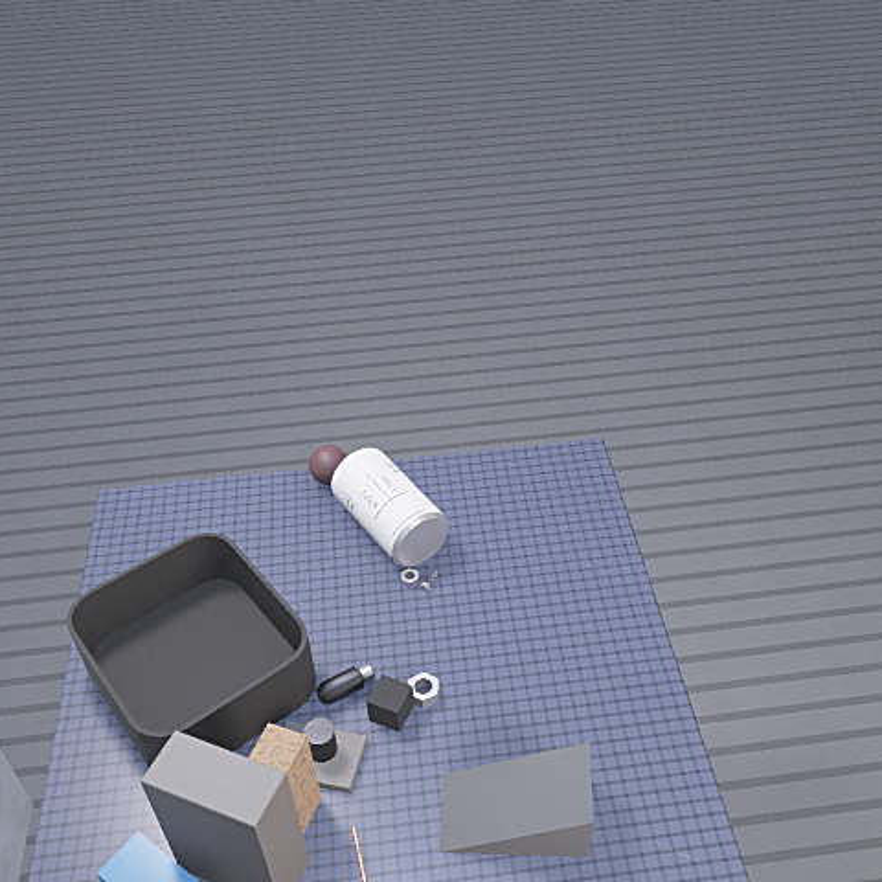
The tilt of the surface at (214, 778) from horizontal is 0 deg.
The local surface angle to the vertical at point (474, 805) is 65 deg.
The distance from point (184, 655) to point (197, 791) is 25.8 cm.
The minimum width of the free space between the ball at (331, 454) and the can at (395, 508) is 1.7 cm.
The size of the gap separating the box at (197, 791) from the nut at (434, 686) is 16.0 cm.
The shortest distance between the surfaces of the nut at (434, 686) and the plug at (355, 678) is 3.1 cm.
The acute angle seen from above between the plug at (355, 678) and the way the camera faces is 62 deg.
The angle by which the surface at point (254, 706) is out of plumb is 0 deg.
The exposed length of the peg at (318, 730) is 2.8 cm.
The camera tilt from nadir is 47 deg.
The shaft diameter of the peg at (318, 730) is 2.5 cm.
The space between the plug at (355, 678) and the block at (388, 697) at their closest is 1.3 cm.
